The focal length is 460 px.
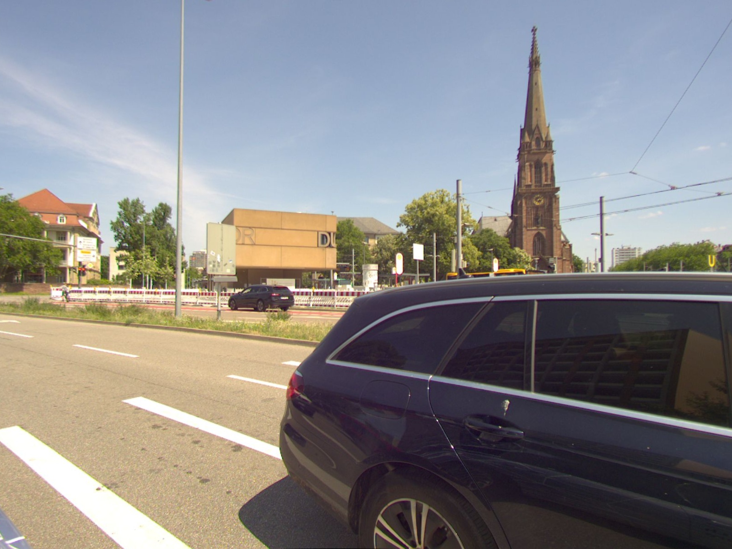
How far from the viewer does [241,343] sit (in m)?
10.8

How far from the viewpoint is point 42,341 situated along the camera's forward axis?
1155 cm

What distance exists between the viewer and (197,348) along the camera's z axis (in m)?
10.0

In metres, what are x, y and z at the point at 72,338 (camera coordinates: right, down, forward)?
(-8.13, 1.72, 12.09)

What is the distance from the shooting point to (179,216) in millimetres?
15829

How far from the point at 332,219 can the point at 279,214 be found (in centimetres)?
492

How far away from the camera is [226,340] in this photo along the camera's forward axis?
11353 mm

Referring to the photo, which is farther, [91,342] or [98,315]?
[98,315]

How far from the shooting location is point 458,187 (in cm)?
2560

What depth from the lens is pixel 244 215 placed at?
1467 inches

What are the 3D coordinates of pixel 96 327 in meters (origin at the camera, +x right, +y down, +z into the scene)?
(-9.56, 1.82, 15.56)

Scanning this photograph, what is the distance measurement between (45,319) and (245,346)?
1395cm

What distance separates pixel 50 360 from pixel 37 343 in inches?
138

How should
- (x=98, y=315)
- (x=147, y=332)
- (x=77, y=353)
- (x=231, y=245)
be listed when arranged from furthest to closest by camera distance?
(x=98, y=315) > (x=231, y=245) > (x=147, y=332) > (x=77, y=353)

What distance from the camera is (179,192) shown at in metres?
15.9

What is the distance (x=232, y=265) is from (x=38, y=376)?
828 centimetres

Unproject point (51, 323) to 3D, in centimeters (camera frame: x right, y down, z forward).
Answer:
(-1262, 188, 1752)

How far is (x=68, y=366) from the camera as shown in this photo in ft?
25.9

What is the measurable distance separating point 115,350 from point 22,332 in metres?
6.79

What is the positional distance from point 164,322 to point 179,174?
512 centimetres

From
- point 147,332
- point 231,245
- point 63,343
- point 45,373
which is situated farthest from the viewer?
point 231,245

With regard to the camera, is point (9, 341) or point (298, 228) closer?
point (9, 341)

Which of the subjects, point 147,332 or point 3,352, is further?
point 147,332
